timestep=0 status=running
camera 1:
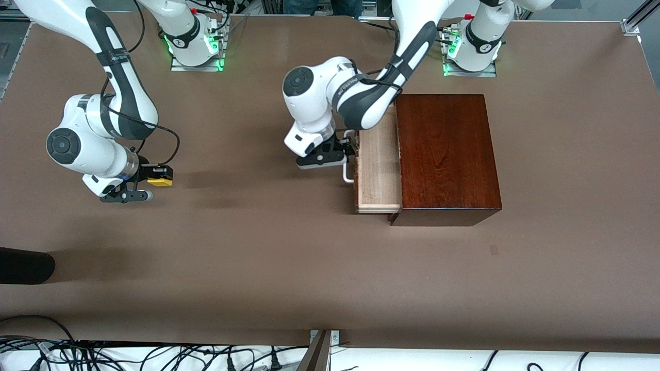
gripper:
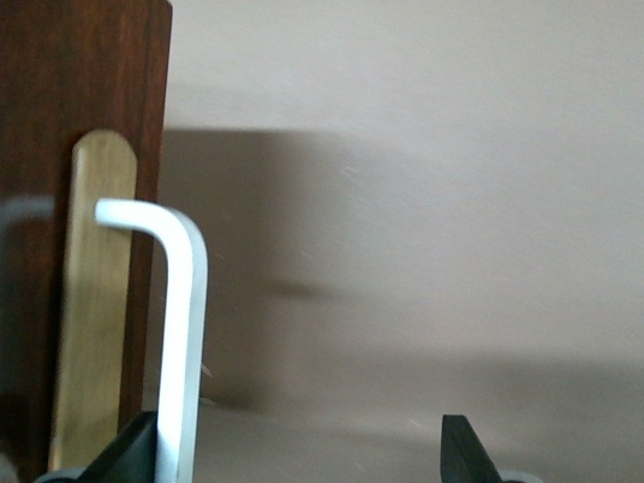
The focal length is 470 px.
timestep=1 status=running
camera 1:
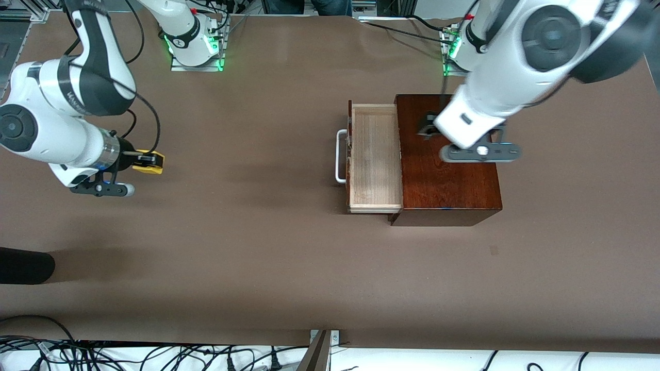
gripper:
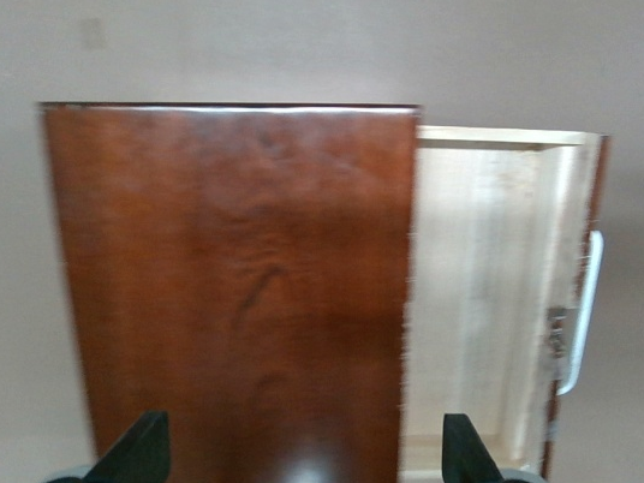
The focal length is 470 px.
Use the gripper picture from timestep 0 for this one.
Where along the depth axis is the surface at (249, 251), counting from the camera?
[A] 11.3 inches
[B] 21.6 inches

A

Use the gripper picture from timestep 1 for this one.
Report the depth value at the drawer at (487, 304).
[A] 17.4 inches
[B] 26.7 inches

A

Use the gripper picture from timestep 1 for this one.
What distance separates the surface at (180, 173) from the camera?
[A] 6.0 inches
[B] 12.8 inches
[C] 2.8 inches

B

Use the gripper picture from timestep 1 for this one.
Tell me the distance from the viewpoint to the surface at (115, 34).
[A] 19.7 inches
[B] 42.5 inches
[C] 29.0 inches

A

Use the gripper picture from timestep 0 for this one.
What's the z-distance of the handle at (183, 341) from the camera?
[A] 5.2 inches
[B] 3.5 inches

A

